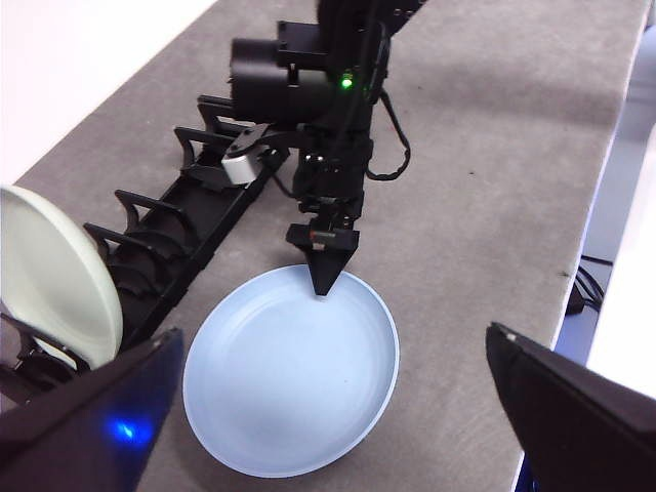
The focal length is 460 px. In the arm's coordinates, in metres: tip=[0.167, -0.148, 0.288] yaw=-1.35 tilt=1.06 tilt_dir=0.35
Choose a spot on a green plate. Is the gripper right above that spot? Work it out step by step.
Green plate: at (51, 271)
Going straight down, the gripper lands: below the image
Error right in the image ≈ -0.333 m
Error up in the image ≈ 0.215 m
Image right, in the arm's axes = (cos(yaw), sin(yaw)) = (cos(-1.35), sin(-1.35)) = (0.219, -0.976)
Image up, in the arm's axes = (-sin(yaw), cos(yaw)) = (0.976, 0.219)
Move = error right · image right + error up · image up = -0.333 · (0.219, -0.976) + 0.215 · (0.976, 0.219) = (0.137, 0.372) m
Goal = tip + move = (0.167, -0.148) + (0.137, 0.372) = (0.304, 0.224) m
Distance to move = √(0.137² + 0.372²) = 0.396 m
Lined up (within 0.02 m)? 0.396 ≥ 0.02, so no
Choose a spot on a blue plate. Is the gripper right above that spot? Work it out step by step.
Blue plate: at (288, 384)
Going straight down, the gripper lands: below the image
Error right in the image ≈ -0.113 m
Error up in the image ≈ 0.113 m
Image right, in the arm's axes = (cos(yaw), sin(yaw)) = (cos(-1.35), sin(-1.35)) = (0.219, -0.976)
Image up, in the arm's axes = (-sin(yaw), cos(yaw)) = (0.976, 0.219)
Move = error right · image right + error up · image up = -0.113 · (0.219, -0.976) + 0.113 · (0.976, 0.219) = (0.086, 0.135) m
Goal = tip + move = (0.167, -0.148) + (0.086, 0.135) = (0.253, -0.013) m
Distance to move = √(0.086² + 0.135²) = 0.160 m
Lined up (within 0.02 m)? 0.160 ≥ 0.02, so no
